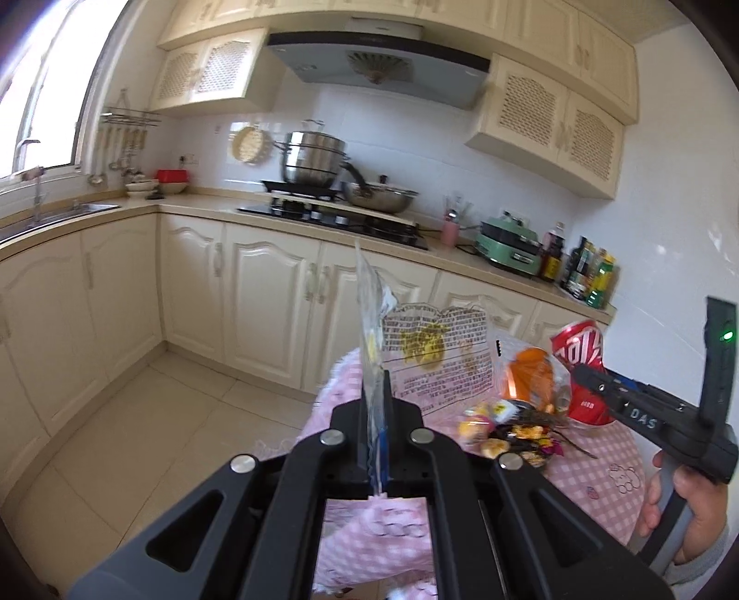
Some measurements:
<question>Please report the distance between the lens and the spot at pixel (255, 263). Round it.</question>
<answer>approx. 100 centimetres</answer>
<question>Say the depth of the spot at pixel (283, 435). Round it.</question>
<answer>approx. 104 centimetres</answer>
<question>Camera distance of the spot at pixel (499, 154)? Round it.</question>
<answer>approx. 117 centimetres</answer>
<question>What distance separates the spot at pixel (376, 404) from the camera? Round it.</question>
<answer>approx. 10 centimetres</answer>
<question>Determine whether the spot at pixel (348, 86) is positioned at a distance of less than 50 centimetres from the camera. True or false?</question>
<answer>false</answer>
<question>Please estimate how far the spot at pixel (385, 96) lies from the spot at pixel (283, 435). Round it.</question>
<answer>approx. 169 centimetres</answer>
